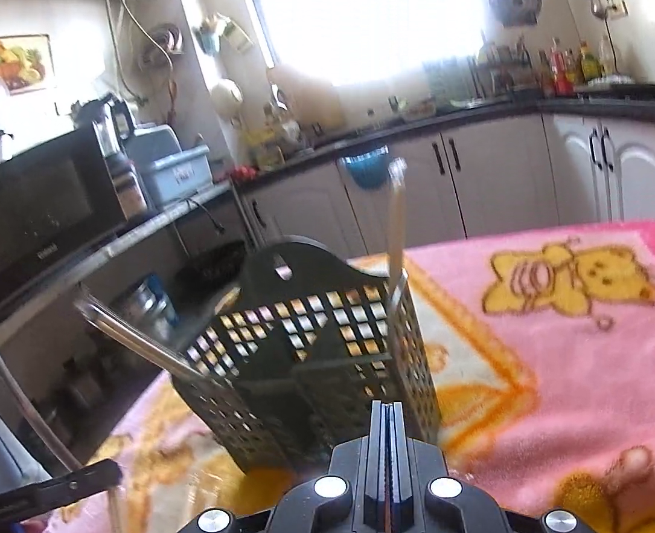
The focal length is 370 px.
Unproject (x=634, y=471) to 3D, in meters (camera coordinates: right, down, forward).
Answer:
(0.174, 0.113, 0.133)

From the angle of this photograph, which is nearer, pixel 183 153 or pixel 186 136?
pixel 183 153

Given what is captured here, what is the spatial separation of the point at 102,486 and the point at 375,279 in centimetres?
24.4

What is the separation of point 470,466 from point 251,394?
0.509 feet

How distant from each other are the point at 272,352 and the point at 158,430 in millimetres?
250

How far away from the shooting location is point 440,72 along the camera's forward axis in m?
1.653

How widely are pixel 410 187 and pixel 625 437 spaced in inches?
51.01

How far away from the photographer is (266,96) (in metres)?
1.842

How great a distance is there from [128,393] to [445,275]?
83.3 centimetres

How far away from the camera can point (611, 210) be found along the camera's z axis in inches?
33.63

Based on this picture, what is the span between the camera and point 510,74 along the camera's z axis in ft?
4.845

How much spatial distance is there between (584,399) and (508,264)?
254 mm

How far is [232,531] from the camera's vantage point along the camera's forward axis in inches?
2.37

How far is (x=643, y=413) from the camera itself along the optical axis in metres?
0.172

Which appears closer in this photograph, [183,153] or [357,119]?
[183,153]

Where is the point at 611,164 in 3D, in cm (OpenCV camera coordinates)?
(76.1, -32.1, 78.0)

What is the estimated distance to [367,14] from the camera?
1.687 m

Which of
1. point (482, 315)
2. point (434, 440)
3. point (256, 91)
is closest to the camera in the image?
point (434, 440)

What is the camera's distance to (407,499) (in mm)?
70

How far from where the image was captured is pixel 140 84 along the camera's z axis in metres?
1.495

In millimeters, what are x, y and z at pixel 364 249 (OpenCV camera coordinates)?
(150, -71, 1523)

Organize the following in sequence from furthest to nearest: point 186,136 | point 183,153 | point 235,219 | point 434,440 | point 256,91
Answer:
point 256,91, point 186,136, point 235,219, point 183,153, point 434,440

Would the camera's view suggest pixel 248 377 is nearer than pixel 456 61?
Yes
